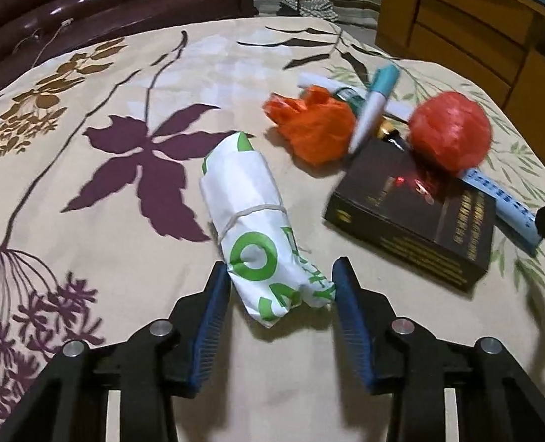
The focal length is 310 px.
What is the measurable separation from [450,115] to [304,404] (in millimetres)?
142

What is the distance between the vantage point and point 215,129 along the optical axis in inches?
7.85

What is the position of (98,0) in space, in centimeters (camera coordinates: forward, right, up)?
(124.6, -106.4, 128.1)

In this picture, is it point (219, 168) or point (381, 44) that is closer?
point (219, 168)

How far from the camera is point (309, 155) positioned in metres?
0.172

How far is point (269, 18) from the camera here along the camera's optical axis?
1.305ft

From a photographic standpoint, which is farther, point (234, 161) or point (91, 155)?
point (91, 155)

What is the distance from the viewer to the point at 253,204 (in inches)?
4.70

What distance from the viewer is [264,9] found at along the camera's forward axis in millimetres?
1894

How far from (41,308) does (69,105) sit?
20.5 centimetres

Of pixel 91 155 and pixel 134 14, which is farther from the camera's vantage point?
pixel 134 14

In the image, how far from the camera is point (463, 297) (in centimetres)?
13.0

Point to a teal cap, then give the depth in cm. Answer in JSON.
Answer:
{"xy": [384, 80], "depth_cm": 16.8}

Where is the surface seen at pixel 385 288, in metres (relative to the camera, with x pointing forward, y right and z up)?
(0.136, 0.053, -0.033)

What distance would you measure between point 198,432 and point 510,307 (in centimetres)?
16.2

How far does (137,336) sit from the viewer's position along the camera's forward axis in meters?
0.075

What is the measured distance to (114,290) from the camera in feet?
0.436

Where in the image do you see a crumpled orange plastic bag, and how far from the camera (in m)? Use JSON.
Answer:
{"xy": [315, 128], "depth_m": 0.163}

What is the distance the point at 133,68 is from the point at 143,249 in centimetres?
23.3
